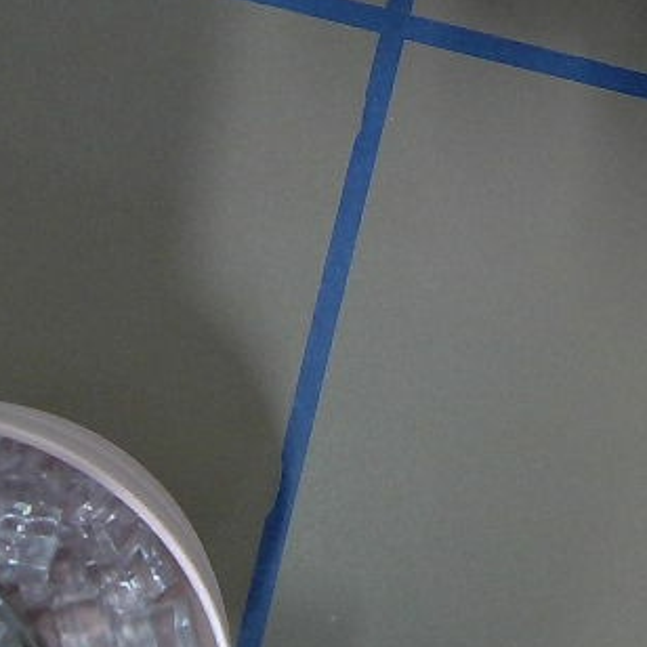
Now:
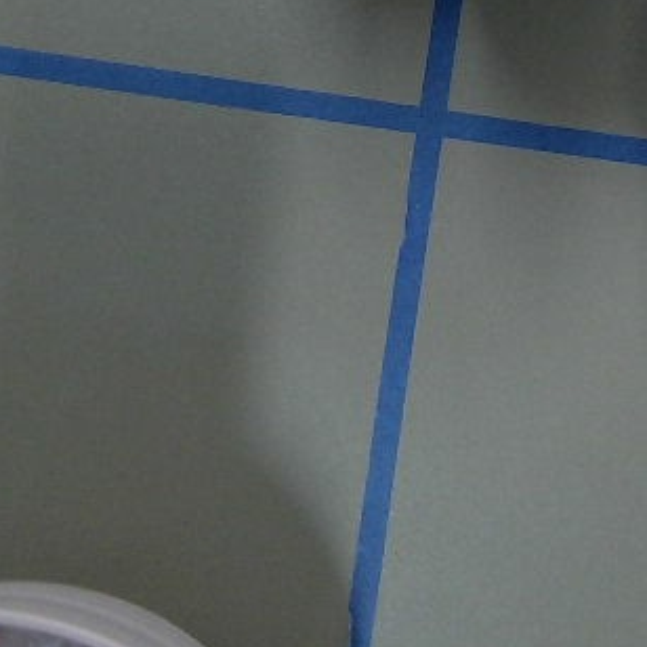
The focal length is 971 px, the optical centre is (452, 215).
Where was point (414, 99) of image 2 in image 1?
[382, 1]
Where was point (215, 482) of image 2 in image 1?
[168, 333]
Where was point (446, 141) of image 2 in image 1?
[407, 43]
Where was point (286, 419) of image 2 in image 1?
[238, 283]
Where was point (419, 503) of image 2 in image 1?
[352, 369]
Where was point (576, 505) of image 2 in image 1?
[493, 384]
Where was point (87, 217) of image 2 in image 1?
[65, 80]
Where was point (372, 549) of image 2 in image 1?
[306, 406]
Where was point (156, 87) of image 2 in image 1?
out of view
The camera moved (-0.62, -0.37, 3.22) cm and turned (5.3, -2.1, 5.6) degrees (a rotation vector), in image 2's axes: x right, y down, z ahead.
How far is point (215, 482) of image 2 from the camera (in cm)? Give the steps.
Same point in image 1: (168, 333)
Lens distortion: small
With the camera's turn undone = (168, 333) rotated by (-5.3, 2.1, -5.6) degrees = (219, 450)
Shift in y = 450 - 482 = -32 px
Pixels from centre = 450 - 215 = 235 px
Depth = (focal length * move down - pixels from centre * move ahead) / shift = (971 * (-0.37) - 235 * 3.22) / (-32) = (-359.27 - 756.7) / (-32) = -1115.97 / (-32) = 34.9 cm
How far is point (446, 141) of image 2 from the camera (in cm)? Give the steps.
Same point in image 1: (407, 43)
Lens distortion: small
With the camera's turn undone = (407, 43) rotated by (-5.3, 2.1, -5.6) degrees = (431, 138)
Shift in x = 431 - 446 = -15 px
Pixels from centre = 431 - 452 = -21 px
Depth = (focal length * move right - pixels from centre * move ahead) / shift = (971 * (-0.62) - (-21) * 3.22) / (-15) = (-602.02 - (-67.62)) / (-15) = -534.4 / (-15) = 35.6 cm
